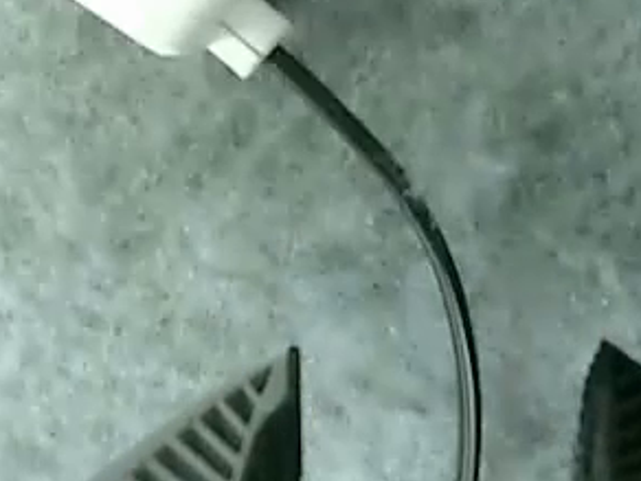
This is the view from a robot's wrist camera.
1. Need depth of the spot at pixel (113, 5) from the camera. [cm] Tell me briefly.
Estimated at 13.2 cm.
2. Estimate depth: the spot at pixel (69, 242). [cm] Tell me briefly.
Approximately 16.8 cm.
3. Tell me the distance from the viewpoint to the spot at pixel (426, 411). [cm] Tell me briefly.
The camera is 15.8 cm from the spot at pixel (426, 411).
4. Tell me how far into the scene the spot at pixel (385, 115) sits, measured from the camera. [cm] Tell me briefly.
14.9 cm, roughly.
